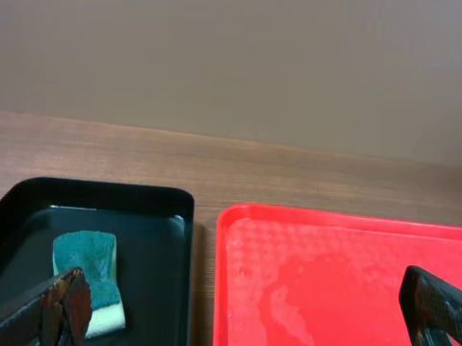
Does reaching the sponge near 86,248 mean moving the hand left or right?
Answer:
Hmm, left.
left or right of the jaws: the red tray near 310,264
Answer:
Right!
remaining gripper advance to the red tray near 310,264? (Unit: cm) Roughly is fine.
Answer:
Around 20 cm forward.
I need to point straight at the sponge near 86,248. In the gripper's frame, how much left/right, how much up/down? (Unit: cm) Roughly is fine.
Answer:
Go 14 cm left and 11 cm down.
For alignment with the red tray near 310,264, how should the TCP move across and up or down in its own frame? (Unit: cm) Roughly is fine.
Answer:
Shift 7 cm right and 17 cm down.
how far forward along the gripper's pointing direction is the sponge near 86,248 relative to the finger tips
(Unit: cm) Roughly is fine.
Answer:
The sponge near 86,248 is 14 cm ahead.
